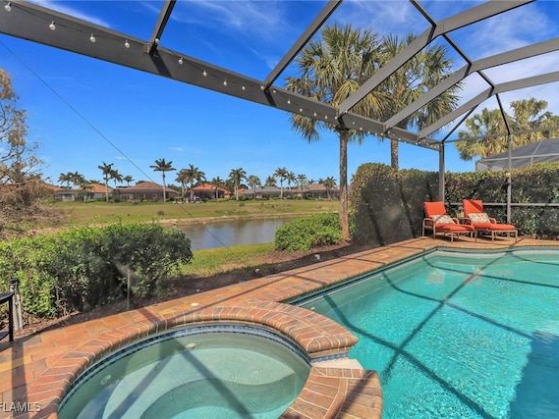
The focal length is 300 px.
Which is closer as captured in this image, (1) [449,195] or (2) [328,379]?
(2) [328,379]

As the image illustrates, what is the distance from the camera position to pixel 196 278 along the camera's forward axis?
504cm

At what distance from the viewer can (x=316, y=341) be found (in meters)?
2.56

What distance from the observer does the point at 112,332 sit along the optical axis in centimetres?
286

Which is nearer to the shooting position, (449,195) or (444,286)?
(444,286)

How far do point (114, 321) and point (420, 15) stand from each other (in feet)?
18.0

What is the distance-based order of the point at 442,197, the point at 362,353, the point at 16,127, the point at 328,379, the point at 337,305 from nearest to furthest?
the point at 328,379
the point at 362,353
the point at 337,305
the point at 16,127
the point at 442,197

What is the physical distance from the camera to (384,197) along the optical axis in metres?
8.04

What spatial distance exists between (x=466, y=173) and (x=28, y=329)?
36.6ft

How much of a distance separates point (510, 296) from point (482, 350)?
6.93ft

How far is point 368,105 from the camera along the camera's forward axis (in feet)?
24.9

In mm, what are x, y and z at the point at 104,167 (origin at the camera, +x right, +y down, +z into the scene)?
(-34632, -8395, 59601)

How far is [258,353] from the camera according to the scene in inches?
118

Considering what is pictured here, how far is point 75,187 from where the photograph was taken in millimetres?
64111

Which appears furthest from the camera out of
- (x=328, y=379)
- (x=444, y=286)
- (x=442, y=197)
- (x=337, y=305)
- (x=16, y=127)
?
(x=442, y=197)

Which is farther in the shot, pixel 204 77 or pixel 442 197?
pixel 442 197

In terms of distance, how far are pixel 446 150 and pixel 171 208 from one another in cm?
2625

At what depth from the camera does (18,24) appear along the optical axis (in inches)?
87.3

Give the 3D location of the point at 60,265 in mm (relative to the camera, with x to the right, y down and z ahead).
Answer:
(-2355, 602, 3248)

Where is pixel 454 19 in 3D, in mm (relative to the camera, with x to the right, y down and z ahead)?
(2482, -2703, 4112)

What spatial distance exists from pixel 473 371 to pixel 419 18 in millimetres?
4624

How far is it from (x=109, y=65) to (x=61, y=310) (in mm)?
2717

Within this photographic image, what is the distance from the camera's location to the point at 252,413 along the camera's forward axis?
2232 mm
